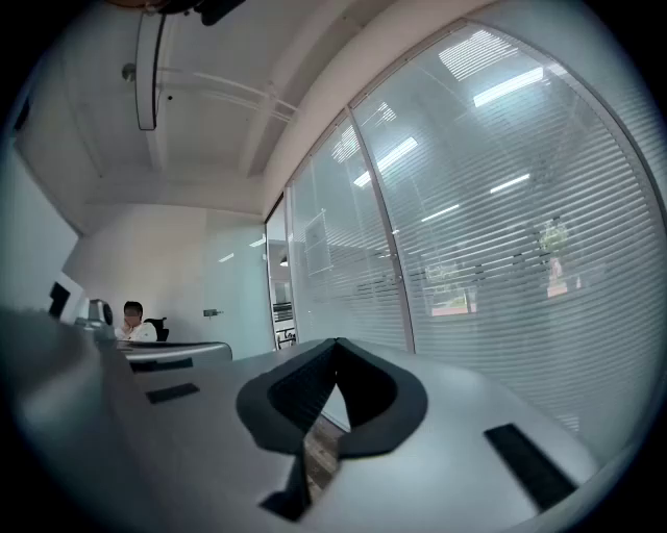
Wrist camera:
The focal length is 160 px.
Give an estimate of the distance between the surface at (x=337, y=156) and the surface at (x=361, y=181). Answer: about 39 centimeters
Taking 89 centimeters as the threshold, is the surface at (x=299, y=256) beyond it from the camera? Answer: yes
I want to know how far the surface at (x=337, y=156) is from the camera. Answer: about 109 centimeters
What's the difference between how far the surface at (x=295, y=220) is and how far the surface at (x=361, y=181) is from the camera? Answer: about 65 centimeters
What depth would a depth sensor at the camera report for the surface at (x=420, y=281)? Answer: about 66 centimeters
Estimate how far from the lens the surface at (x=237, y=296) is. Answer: about 193 centimeters
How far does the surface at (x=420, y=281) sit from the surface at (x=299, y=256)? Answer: about 110 centimeters
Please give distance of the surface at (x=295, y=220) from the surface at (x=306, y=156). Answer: about 69 centimeters
